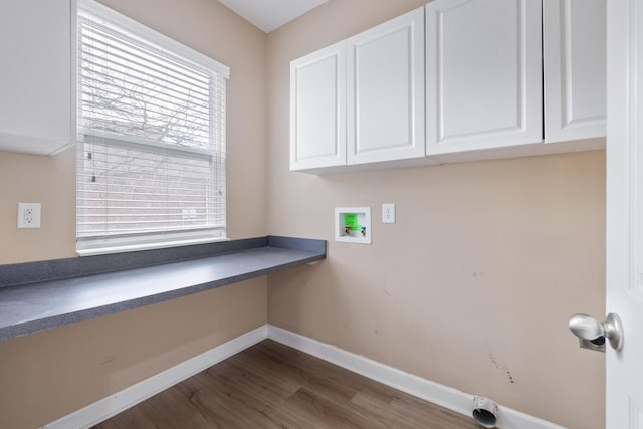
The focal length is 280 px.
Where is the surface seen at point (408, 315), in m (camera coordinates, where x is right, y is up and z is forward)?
(0.55, -0.64, 1.79)

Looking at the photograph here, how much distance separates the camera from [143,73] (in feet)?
5.62

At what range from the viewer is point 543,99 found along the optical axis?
3.73 feet

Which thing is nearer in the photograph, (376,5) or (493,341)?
(493,341)

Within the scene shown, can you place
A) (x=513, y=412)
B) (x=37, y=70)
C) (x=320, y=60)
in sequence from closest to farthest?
(x=37, y=70) → (x=513, y=412) → (x=320, y=60)

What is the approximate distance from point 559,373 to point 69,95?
2.51 metres

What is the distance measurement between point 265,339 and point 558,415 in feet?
6.46

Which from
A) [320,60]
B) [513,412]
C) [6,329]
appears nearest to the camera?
[6,329]

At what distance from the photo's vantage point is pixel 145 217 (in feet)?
5.73

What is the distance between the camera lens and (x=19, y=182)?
1294 mm

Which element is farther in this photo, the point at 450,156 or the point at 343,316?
the point at 343,316

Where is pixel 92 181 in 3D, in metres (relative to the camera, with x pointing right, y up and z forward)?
(-1.23, 0.18, 1.53)

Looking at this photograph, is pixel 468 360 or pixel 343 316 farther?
pixel 343 316

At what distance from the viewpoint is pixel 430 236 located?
170 centimetres

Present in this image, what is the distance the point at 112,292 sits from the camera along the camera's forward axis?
4.03 ft

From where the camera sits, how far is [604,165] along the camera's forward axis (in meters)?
1.26

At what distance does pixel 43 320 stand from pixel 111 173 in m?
0.92

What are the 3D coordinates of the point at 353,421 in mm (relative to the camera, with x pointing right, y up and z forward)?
(173, -1131, 1554)

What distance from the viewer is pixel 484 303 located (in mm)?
1541

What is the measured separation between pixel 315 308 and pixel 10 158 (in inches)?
76.0

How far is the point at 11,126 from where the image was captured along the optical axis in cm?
102

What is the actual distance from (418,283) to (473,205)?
56 centimetres

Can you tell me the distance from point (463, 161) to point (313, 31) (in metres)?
1.54
